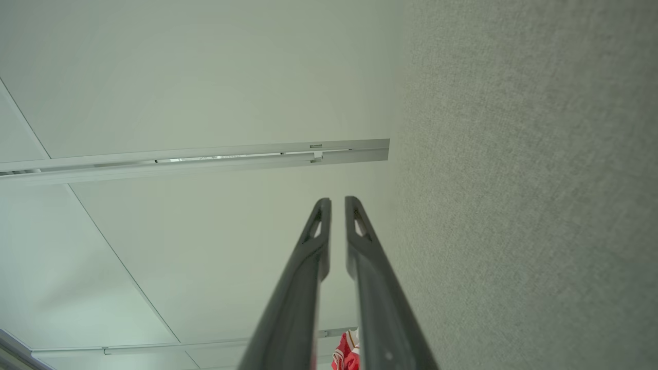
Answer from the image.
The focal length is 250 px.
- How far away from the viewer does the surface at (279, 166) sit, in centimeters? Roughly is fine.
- about 78 centimeters
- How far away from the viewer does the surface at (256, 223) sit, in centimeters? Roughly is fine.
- about 89 centimeters
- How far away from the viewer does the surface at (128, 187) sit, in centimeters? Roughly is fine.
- about 77 centimeters
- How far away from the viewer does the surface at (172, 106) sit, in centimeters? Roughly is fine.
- about 67 centimeters
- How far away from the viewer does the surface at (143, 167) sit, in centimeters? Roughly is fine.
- about 74 centimeters
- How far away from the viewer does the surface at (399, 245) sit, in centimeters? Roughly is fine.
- about 38 centimeters
